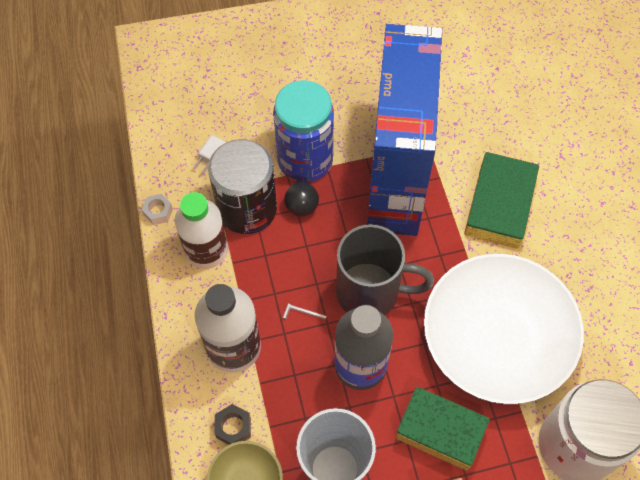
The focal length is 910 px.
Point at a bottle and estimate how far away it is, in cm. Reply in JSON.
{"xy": [228, 328], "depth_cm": 94.0}
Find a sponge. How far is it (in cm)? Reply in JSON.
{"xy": [502, 200], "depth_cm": 110.3}
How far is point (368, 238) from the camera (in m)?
1.034
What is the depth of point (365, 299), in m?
1.012
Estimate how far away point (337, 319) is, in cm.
107.3
